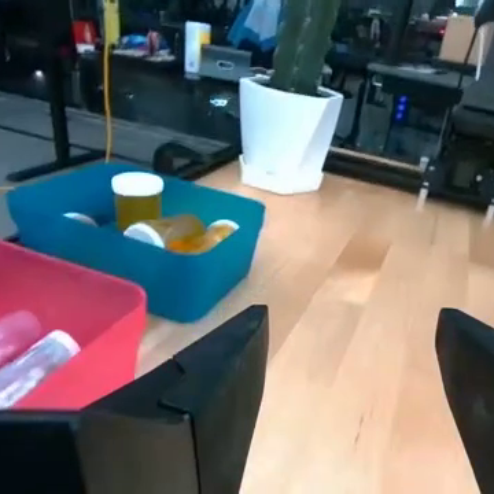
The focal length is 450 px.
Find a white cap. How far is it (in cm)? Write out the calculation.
Position in the image: (135, 184)
Edge pixels: (111, 184), (163, 184)
Size in pixels = 163 - 111 = 52 px
True size ≈ 4.7 cm
Distance from the camera = focal length · true size / size in pixels = 450 · 4.7 / 52 = 40.7 cm
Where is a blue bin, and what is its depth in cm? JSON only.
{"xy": [187, 280], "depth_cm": 33.4}
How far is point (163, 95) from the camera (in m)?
3.463
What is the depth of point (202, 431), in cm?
6.2
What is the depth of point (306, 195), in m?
0.660
